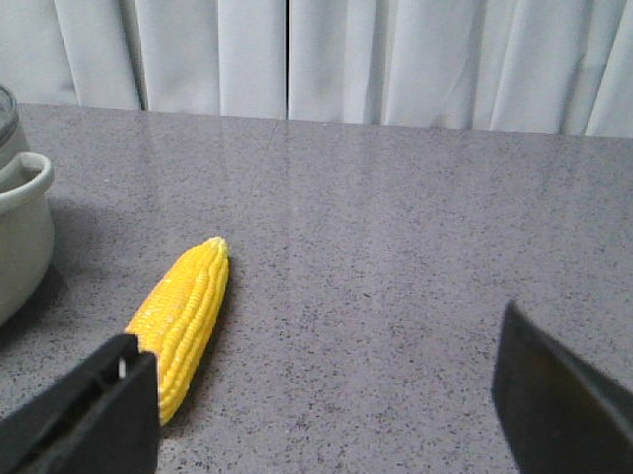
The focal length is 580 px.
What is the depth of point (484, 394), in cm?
38.4
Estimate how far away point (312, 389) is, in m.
0.383
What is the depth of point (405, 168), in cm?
66.0
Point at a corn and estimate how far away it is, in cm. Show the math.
Position in the image: (171, 325)
Edges: (137, 309), (208, 337)
Size in pixels = sqrt((208 - 137)^2 + (337 - 309)^2) = 76 px
True size ≈ 4.9 cm
Depth = focal length * true size / size in pixels = 580 * 4.9 / 76 = 37.4 cm
